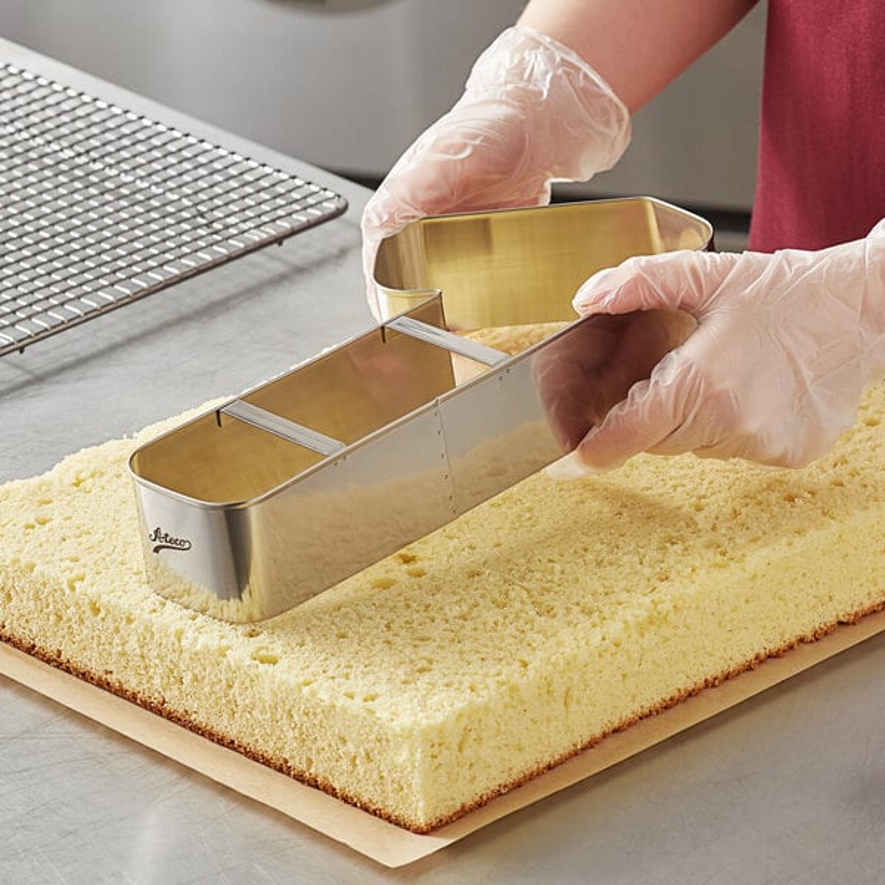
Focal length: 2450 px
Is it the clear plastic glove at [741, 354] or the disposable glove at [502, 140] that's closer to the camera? The clear plastic glove.
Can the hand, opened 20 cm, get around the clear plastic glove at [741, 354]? Yes.
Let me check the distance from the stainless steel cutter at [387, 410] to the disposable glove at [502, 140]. 21.5 cm.
